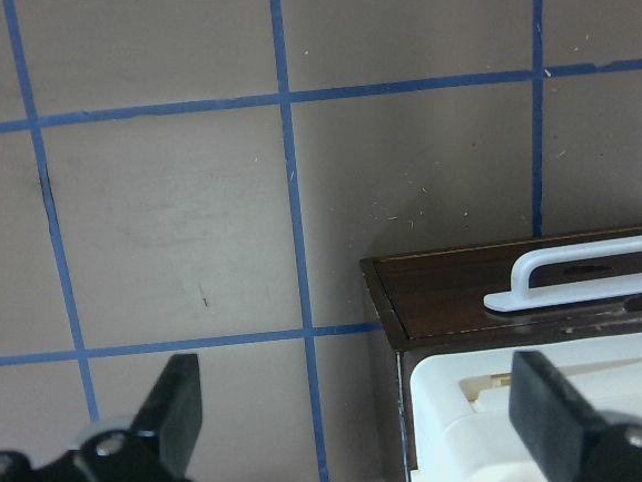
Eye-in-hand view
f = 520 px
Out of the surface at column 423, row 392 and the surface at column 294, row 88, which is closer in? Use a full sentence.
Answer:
Comparing the surface at column 423, row 392 with the surface at column 294, row 88, the nearer to the camera is the surface at column 423, row 392.
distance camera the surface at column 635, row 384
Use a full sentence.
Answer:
The camera is separated from the surface at column 635, row 384 by 10.8 inches.
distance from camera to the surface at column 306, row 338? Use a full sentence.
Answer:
The depth at the surface at column 306, row 338 is 21.4 inches.
